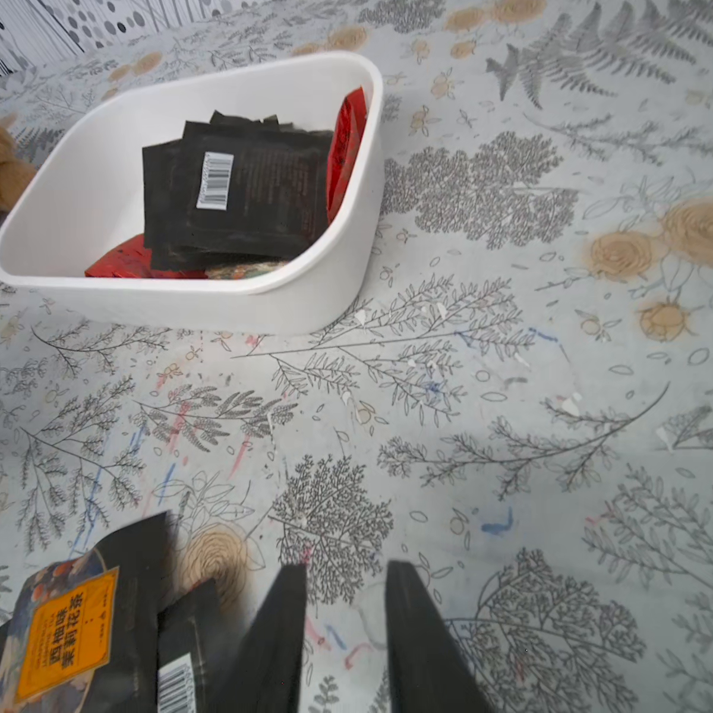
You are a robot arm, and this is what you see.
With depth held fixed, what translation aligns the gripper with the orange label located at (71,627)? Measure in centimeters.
12.8 centimeters to the left, 9.9 centimeters down
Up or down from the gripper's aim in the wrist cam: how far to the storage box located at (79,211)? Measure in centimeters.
4.5 centimeters up
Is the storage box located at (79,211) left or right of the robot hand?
Left
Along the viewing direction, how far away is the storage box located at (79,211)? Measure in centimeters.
30.1 centimeters
